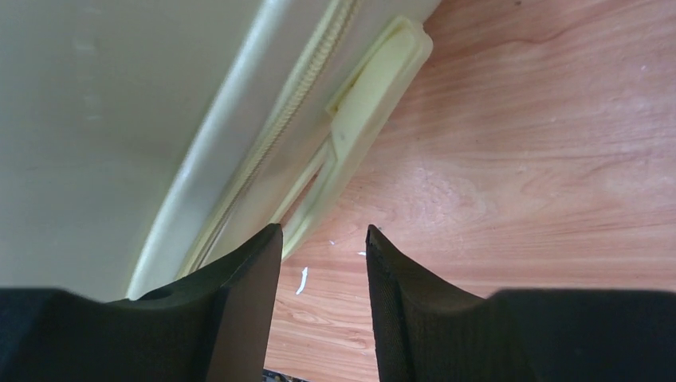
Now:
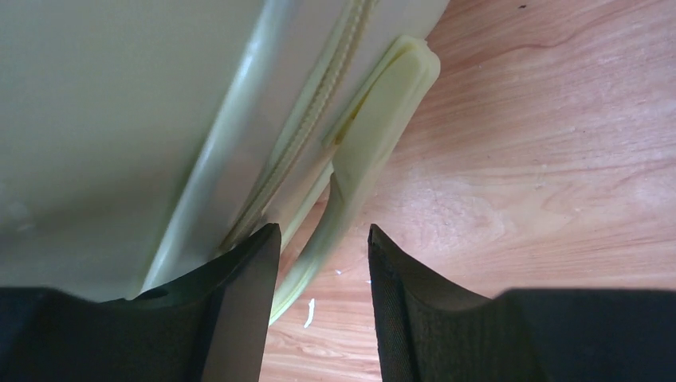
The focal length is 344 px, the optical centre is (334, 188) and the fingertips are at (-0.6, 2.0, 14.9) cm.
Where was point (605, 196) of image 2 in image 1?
[577, 184]
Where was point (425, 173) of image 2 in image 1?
[418, 153]
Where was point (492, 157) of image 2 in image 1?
[480, 141]
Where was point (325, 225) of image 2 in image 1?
[318, 183]
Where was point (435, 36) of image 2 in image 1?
[437, 25]
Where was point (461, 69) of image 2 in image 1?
[459, 58]
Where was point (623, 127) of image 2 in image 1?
[598, 121]
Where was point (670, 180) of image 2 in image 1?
[635, 172]
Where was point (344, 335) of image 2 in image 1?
[333, 303]
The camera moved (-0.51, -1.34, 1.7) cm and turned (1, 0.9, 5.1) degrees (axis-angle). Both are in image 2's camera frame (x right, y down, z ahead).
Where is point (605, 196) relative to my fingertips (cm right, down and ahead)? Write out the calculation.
In image 1: (577, 184)
Lens distortion: small
Corrected for the turn = (577, 184) rotated by (-1, -0.9, -5.1) degrees = (568, 169)
Shift in x = 568 - 605 = -37 px
Pixels from centre = 568 - 334 = 234 px
Depth = (focal length * move right - pixels from centre * move ahead) / shift = (344 * (-0.51) - 234 * 1.7) / (-37) = (-175.44 - 397.8) / (-37) = -573.24 / (-37) = 15.5 cm
Right of the camera ≈ 12.4 cm
Down from the camera ≈ 0.4 cm
From the fingertips = (right, down, depth) - fingertips = (12.4, 0.4, 15.5) - (-0.6, 2.0, 14.9) = (13.0, -1.6, 0.6) cm
Between the fingers? no
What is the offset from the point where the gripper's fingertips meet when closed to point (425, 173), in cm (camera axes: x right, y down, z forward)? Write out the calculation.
In image 1: (418, 153)
Lens distortion: small
Corrected for the turn = (418, 153) rotated by (-1, -0.9, -5.1) degrees = (409, 152)
Shift in y = 152 - 173 = -21 px
Pixels from centre = 152 - 188 = -36 px
Depth = (focal length * move down - pixels from centre * move ahead) / shift = (344 * (-1.34) - (-36) * 1.7) / (-21) = (-460.96 - (-61.2)) / (-21) = -399.76 / (-21) = 19.0 cm
Right of the camera = (x - centre x) * depth / focal length = (425 - 334) * 19.0 / 344 = 5.0 cm
Down from the camera = (y - centre y) * depth / focal length = (173 - 188) * 19.0 / 344 = -0.8 cm
From the fingertips = (right, down, depth) - fingertips = (5.0, -0.8, 19.0) - (-0.6, 2.0, 14.9) = (5.6, -2.8, 4.1) cm
Between the fingers? no
